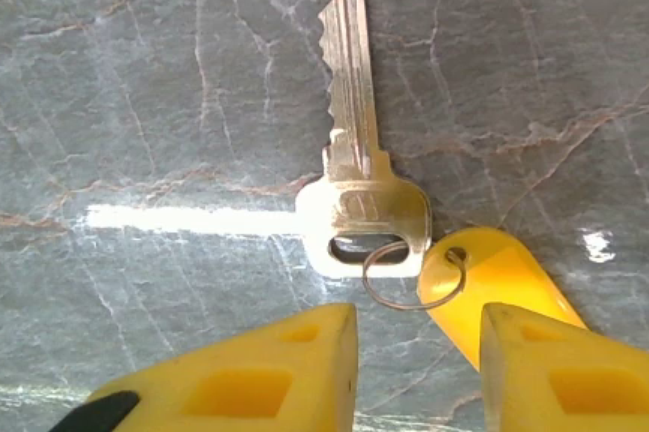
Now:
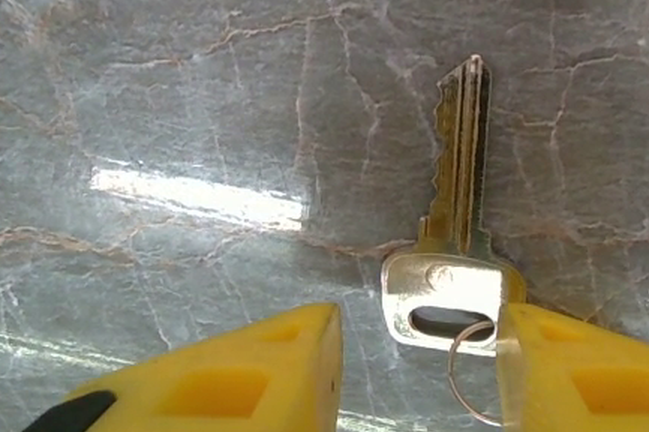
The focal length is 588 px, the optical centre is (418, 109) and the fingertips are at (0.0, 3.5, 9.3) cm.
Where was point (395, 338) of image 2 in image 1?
[321, 273]
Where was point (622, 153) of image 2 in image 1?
[498, 62]
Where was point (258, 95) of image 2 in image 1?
[160, 49]
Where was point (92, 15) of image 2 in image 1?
out of view
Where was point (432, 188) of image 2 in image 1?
[330, 118]
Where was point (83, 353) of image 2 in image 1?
[30, 330]
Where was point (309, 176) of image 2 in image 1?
[217, 122]
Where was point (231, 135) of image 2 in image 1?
[141, 92]
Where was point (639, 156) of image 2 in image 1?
[513, 63]
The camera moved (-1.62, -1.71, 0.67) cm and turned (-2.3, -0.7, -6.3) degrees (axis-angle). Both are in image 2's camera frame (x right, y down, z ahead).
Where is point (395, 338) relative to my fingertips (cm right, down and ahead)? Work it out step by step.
Same point in image 1: (321, 273)
Lens distortion: small
With the camera's turn undone = (321, 273) rotated by (2.3, 0.7, 6.3) degrees = (313, 237)
Disparity in y = 237 - 338 = -101 px
Pixels from centre = 237 - 109 = 128 px
Depth = (focal length * move down - pixels from centre * move ahead) / disparity = (588 * (-1.71) - 128 * 0.67) / (-101) = (-1005.48 - 85.76) / (-101) = -1091.24 / (-101) = 10.8 cm
Right of the camera = (x - centre x) * depth / focal length = (395 - 418) * 10.8 / 588 = -0.4 cm
Down from the camera = (y - centre y) * depth / focal length = (338 - 109) * 10.8 / 588 = 4.2 cm
From the fingertips = (right, down, depth) - fingertips = (-0.4, 4.2, 10.8) - (0.0, 3.5, 9.3) = (-0.4, 0.7, 1.5) cm
Would the fingertips close on that exact spot? maybe
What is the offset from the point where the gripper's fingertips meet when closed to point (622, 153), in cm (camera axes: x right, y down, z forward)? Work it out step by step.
Same point in image 1: (498, 62)
Lens distortion: small
With the camera's turn undone = (498, 62) rotated by (2.3, 0.7, 6.3) degrees = (512, 48)
Disparity in x = 512 - 622 = -110 px
Pixels from centre = 512 - 418 = 94 px
Depth = (focal length * move right - pixels from centre * move ahead) / disparity = (588 * (-1.62) - 94 * 0.67) / (-110) = (-952.56 - 62.98) / (-110) = -1015.54 / (-110) = 9.2 cm
Right of the camera = (x - centre x) * depth / focal length = (622 - 418) * 9.2 / 588 = 3.2 cm
Down from the camera = (y - centre y) * depth / focal length = (153 - 109) * 9.2 / 588 = 0.7 cm
From the fingertips = (right, down, depth) - fingertips = (3.2, 0.7, 9.2) - (0.0, 3.5, 9.3) = (3.2, -2.8, -0.1) cm
Would the fingertips close on that exact spot? no
